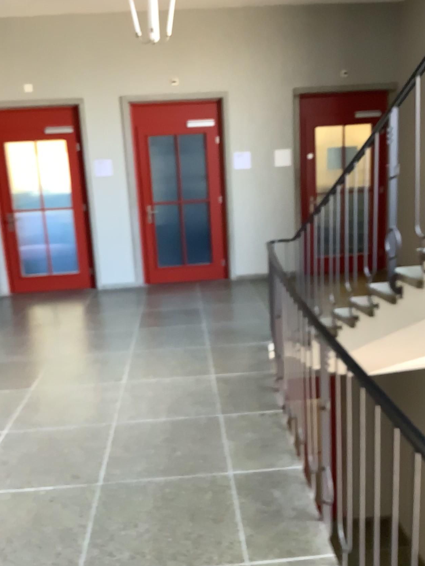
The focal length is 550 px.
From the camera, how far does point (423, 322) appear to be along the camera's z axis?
3061mm

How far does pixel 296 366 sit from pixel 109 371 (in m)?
1.93

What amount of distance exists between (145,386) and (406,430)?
9.38 feet

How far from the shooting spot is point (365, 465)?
6.06ft

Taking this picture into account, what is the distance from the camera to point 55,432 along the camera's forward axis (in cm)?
345

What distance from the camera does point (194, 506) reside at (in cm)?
267

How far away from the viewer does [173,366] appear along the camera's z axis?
4430 mm

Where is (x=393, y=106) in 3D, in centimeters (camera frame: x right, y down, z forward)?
(99, -97, 299)

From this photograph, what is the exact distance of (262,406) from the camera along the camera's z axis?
3668 millimetres

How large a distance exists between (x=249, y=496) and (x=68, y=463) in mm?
1055

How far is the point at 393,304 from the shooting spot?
10.9 ft

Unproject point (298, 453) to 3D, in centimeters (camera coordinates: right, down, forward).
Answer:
(47, 92, 301)

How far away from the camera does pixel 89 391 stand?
4029mm

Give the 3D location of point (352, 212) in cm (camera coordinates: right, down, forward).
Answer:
(91, -46, 359)

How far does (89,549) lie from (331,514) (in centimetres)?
106

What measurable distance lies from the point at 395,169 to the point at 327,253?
111 cm

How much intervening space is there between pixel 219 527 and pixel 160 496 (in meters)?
0.38

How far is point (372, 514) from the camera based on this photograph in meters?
1.79
